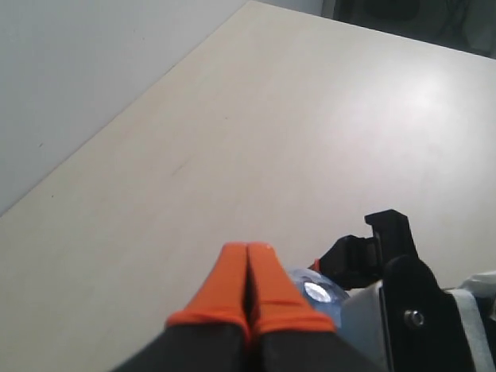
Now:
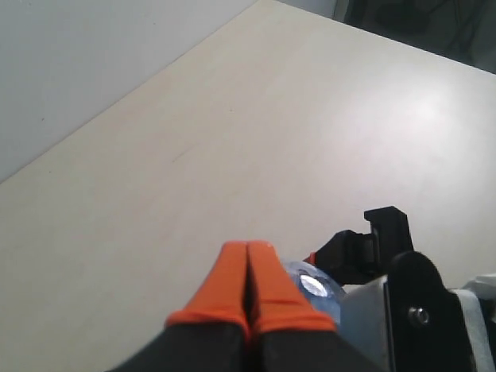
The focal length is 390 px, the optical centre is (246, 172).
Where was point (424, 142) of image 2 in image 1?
[422, 133]
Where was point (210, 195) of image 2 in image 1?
[213, 204]
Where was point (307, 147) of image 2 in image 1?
[305, 148]
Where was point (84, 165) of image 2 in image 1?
[89, 185]
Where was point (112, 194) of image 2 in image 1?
[118, 211]
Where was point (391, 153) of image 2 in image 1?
[390, 147]
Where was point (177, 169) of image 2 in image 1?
[179, 181]
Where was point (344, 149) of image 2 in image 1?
[343, 147]
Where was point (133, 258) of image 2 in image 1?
[143, 273]
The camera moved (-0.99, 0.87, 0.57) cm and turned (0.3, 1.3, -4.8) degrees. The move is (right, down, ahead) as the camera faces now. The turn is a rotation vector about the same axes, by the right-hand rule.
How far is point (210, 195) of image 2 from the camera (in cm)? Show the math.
Match in image 1: (213, 204)
Lens distortion: small
Corrected for the turn = (213, 204) rotated by (-0.3, -1.3, 4.8) degrees = (201, 203)
Shift in x = 201 − 210 = -9 px, too small to triangulate
Depth ≈ 42.4 cm
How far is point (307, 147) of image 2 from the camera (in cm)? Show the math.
Match in image 1: (305, 148)
Lens distortion: small
Corrected for the turn = (305, 148) rotated by (-0.3, -1.3, 4.8) degrees = (298, 155)
Shift in x = 298 − 307 = -9 px, too small to triangulate
Depth ≈ 47.7 cm
